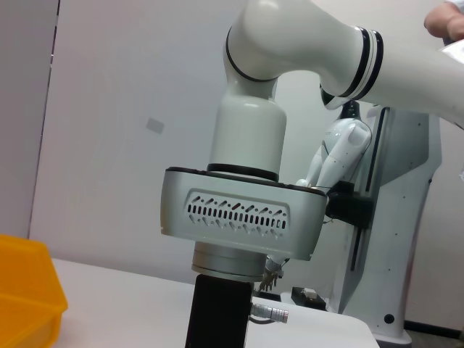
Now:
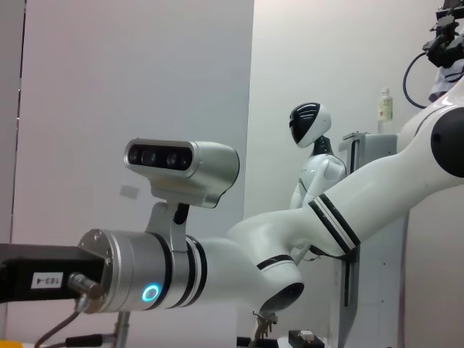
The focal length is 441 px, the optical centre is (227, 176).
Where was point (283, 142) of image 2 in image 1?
[312, 103]
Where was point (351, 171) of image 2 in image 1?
[377, 139]
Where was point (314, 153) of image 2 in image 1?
[341, 116]
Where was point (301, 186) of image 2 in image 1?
[323, 149]
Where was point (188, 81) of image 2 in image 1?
[224, 20]
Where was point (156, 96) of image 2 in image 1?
[190, 33]
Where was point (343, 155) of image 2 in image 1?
[371, 121]
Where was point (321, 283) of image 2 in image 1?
[330, 247]
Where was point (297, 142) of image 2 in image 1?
[325, 103]
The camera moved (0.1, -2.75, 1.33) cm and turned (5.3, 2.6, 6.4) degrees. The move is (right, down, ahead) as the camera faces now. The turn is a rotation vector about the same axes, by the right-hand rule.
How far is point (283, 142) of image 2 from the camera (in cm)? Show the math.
Same point in image 1: (312, 103)
Lens distortion: small
Without the rotation = (312, 103) rotated by (-5.3, -2.6, -6.4) degrees = (284, 137)
Parallax in y = 137 − 142 = -5 px, too small to triangulate
Depth by eye ≈ 259.2 cm
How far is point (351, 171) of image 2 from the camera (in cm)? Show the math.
Same point in image 1: (377, 139)
Lens distortion: small
Without the rotation = (377, 139) rotated by (-5.3, -2.6, -6.4) degrees = (352, 165)
Parallax in y = 165 − 171 = -6 px, too small to triangulate
Depth by eye ≈ 198.5 cm
